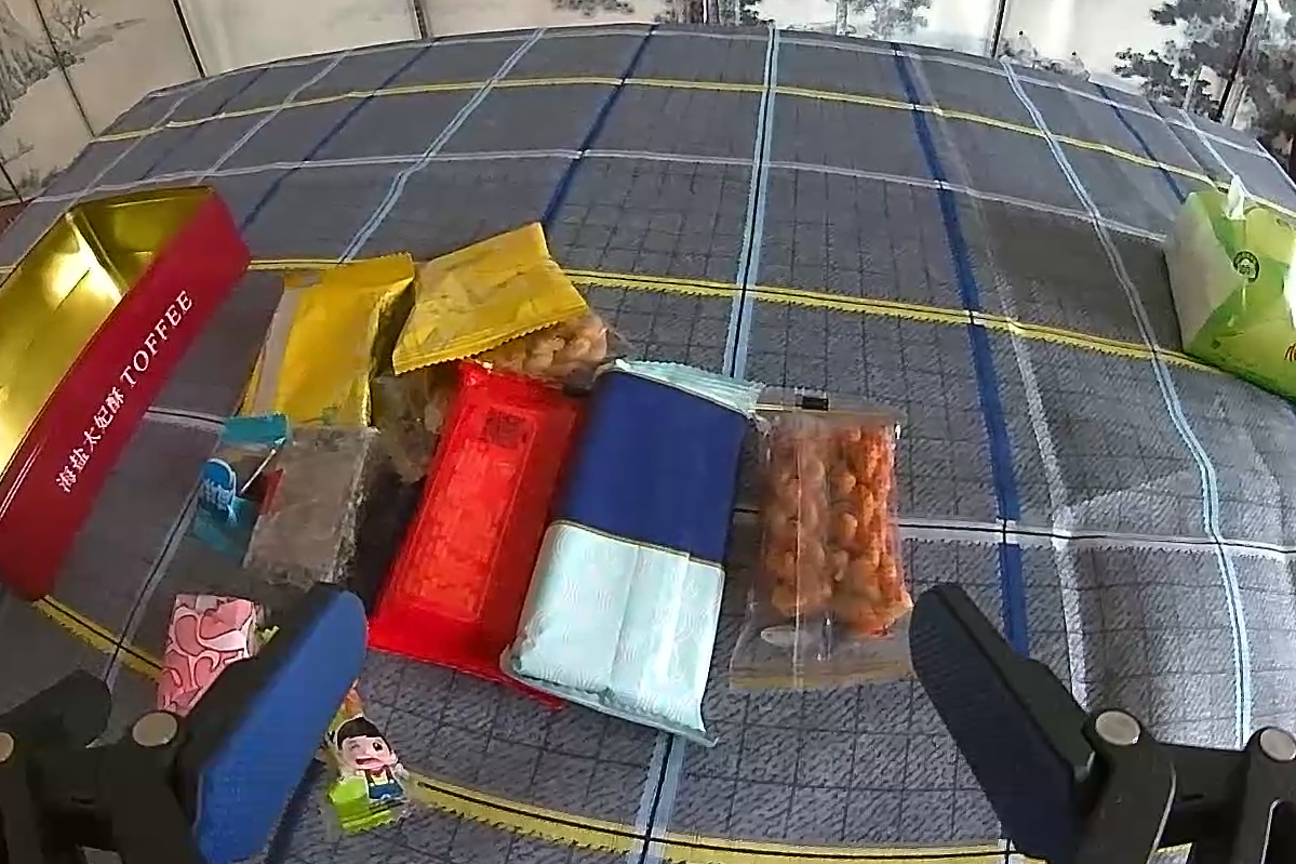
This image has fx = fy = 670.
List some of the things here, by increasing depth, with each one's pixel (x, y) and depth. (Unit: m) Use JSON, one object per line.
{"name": "small cartoon candy packet", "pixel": [368, 791], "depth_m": 0.147}
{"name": "pink candy packet", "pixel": [206, 634], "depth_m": 0.168}
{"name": "clear bag of nuts", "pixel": [830, 603], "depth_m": 0.178}
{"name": "red snack packet", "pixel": [458, 580], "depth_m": 0.182}
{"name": "small teal packet", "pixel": [225, 517], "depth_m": 0.202}
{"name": "yellow snack packet", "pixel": [471, 300], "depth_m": 0.247}
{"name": "clear bag of nuts", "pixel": [572, 351], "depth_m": 0.247}
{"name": "yellow snack packet", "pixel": [330, 332], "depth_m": 0.251}

